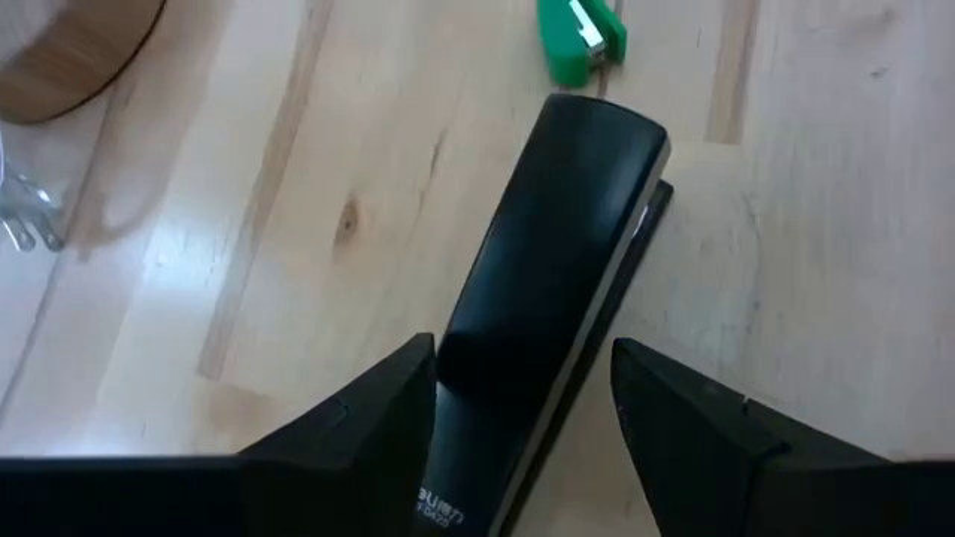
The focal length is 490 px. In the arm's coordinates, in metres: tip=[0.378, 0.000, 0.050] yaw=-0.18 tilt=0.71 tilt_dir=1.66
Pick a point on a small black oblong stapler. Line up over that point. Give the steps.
Small black oblong stapler: pixel (545, 291)
Going straight down, the gripper lands at: (527, 358)
Error right in the image ≈ 0.004 m
Error up in the image ≈ 0.015 m
Image right, in the arm's axes = (cos(yaw), sin(yaw)) = (cos(-0.18), sin(-0.18)) = (0.984, -0.179)
Image up, in the arm's axes = (-sin(yaw), cos(yaw)) = (0.179, 0.984)
Move = error right × image right + error up × image up = 0.004 × (0.984, -0.179) + 0.015 × (0.179, 0.984) = (0.007, 0.014) m
New position = tip + move = (0.378, 0.000) + (0.007, 0.014) = (0.385, 0.014) m
Length of the move = √(0.007² + 0.014²) = 0.016 m
Lined up before moving (within 0.02 m)? 0.016 < 0.02, so yes
